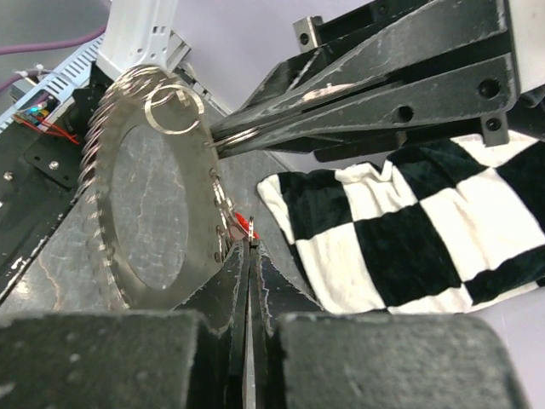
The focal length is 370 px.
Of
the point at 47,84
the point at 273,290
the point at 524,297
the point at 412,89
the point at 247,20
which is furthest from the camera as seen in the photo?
the point at 524,297

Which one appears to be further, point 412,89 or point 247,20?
point 247,20

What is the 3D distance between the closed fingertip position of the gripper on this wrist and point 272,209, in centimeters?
57.5

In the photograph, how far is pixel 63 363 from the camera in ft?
0.100

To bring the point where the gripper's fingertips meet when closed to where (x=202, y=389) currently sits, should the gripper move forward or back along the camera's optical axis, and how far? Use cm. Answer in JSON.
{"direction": "back", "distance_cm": 10.9}

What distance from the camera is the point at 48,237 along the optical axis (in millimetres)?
430

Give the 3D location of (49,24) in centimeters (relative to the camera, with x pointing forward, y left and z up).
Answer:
(52.9, 33.3, 26.9)

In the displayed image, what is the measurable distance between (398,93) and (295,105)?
0.042 m

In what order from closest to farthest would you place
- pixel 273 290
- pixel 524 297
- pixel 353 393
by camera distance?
1. pixel 353 393
2. pixel 273 290
3. pixel 524 297

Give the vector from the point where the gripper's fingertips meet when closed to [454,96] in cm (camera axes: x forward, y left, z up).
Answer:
(0.2, -8.2, 6.1)

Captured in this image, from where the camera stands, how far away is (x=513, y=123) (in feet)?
0.717

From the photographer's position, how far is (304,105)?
0.148m

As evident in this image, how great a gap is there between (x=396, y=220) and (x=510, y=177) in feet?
0.603

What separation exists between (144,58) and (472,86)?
340 mm

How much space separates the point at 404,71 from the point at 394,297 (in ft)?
1.831

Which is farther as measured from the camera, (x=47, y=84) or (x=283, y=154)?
(x=283, y=154)

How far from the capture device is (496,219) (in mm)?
604

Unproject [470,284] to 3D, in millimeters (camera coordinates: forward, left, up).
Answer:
(640, -336, -135)

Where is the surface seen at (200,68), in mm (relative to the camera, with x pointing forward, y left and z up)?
(756, 150, 282)

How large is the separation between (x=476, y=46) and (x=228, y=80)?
670 mm

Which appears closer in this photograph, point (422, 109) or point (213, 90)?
point (422, 109)

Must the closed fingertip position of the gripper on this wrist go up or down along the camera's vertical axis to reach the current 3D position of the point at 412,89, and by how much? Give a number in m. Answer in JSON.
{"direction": "up", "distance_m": 0.064}

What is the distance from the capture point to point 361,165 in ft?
2.344

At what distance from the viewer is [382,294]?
64.7 cm

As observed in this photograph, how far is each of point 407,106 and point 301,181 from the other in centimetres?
60.5

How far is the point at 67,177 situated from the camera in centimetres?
46.0

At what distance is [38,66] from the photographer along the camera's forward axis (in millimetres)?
485
